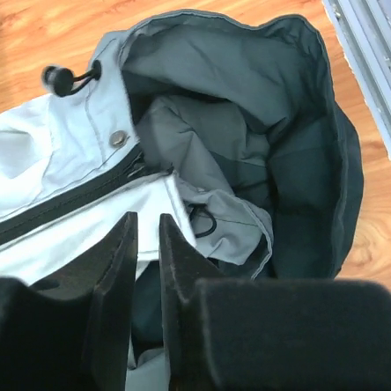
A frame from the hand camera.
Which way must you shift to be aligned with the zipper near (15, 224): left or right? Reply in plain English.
In the photo, the zipper near (15, 224) is found to the left of the gripper.
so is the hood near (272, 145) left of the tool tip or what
No
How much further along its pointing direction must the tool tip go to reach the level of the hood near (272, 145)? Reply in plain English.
Along the tool axis, the hood near (272, 145) sits beyond the tool tip by 12.1 cm.
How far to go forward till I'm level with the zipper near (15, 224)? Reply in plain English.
In the gripper's forward direction, the gap from the tips to the zipper near (15, 224) measures 4.0 cm.
